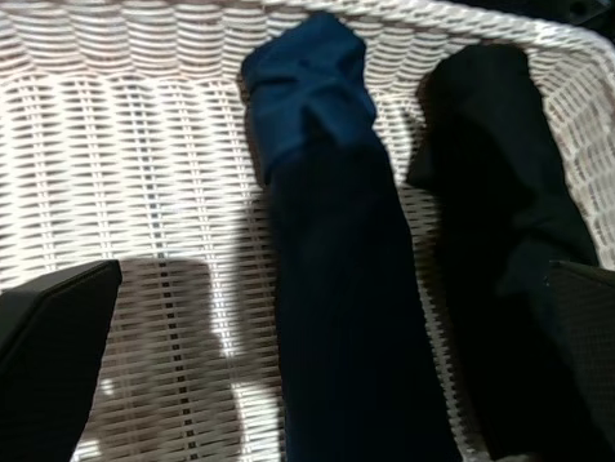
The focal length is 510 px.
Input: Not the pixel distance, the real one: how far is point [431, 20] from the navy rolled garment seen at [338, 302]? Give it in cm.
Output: About 18.1 centimetres.
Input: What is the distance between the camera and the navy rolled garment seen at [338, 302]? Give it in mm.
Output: About 248 millimetres.
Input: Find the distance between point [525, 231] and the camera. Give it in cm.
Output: About 29.4 centimetres.
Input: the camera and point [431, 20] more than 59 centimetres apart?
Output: No.
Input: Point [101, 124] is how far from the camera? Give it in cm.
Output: About 26.1 centimetres.
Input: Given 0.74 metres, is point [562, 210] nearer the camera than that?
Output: Yes.
